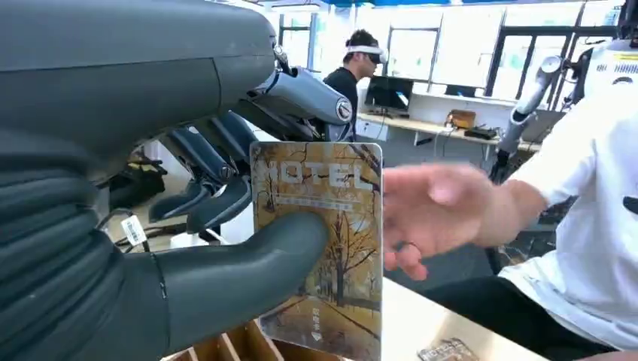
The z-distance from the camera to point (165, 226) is 630 millimeters.
